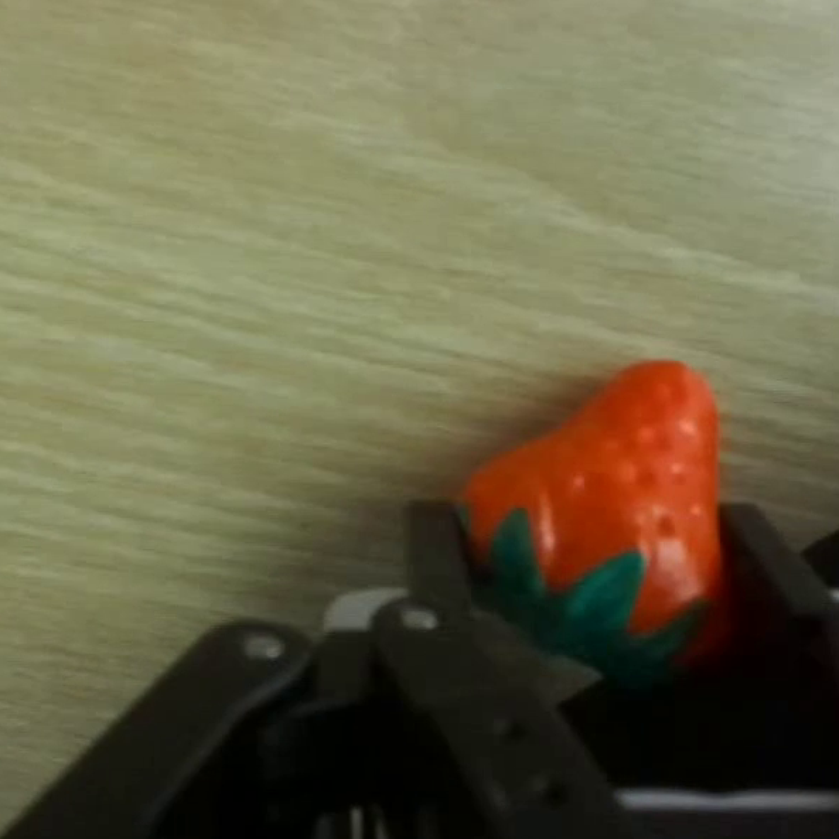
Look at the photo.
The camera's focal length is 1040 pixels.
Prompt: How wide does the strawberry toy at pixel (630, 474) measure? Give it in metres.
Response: 0.035 m.

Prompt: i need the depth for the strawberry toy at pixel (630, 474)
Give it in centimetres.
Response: 14.7 cm.

